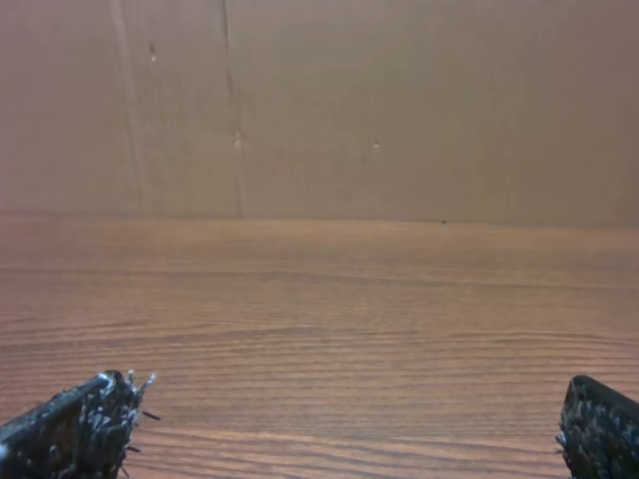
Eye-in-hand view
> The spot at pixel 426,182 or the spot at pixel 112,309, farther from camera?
The spot at pixel 426,182.
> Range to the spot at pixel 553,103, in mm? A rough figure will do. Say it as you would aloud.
Five hundred twenty-seven millimetres.
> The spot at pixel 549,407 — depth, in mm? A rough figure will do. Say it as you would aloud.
Three hundred six millimetres.
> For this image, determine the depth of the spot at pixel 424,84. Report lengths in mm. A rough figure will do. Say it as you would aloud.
Five hundred thirty-nine millimetres.
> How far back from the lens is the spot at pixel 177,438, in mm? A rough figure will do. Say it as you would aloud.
Three hundred four millimetres.
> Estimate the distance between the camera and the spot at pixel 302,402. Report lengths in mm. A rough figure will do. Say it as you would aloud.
Three hundred twenty-five millimetres.
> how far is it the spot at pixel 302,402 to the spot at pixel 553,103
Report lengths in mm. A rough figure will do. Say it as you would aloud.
Four hundred seventy-five millimetres.
